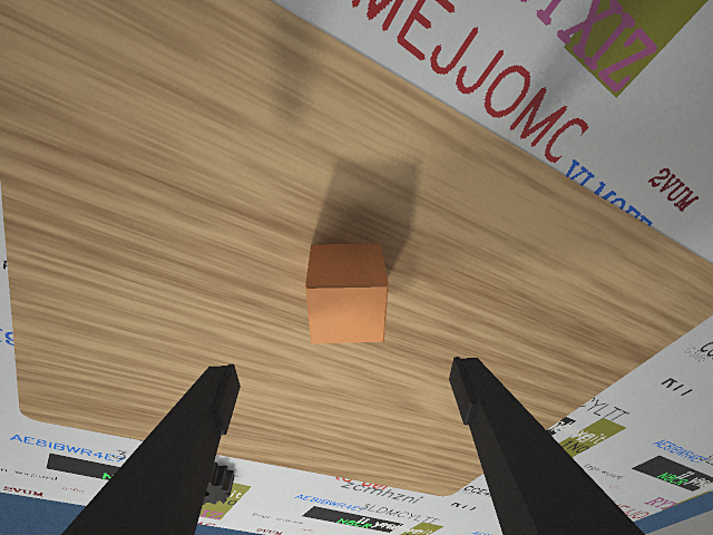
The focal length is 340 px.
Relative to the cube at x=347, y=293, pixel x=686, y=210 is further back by 0.9 in.
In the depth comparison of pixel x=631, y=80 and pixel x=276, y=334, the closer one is pixel x=631, y=80.
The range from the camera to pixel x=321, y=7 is 4.6 in.
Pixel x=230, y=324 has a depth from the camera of 7.8 in.
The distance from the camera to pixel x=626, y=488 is 14.0 in.
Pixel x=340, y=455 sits 11.4 in from the camera.
